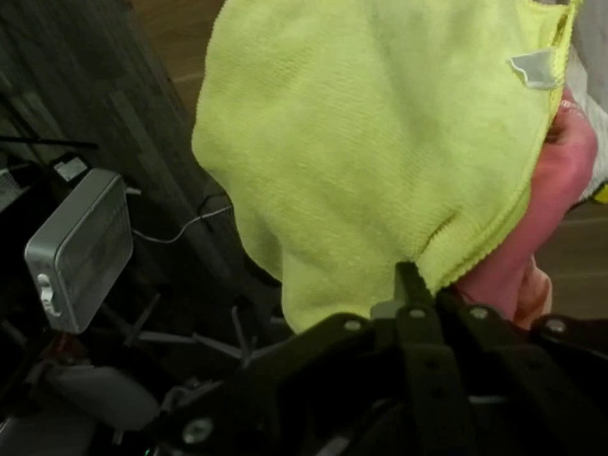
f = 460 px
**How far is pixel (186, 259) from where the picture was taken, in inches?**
about 91.2 in

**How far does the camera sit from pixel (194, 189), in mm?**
about 1988 mm

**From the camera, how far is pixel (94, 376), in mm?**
about 2145 mm

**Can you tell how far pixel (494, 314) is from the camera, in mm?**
about 124 mm

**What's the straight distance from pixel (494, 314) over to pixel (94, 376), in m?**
about 2.336 m

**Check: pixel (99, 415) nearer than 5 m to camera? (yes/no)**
yes

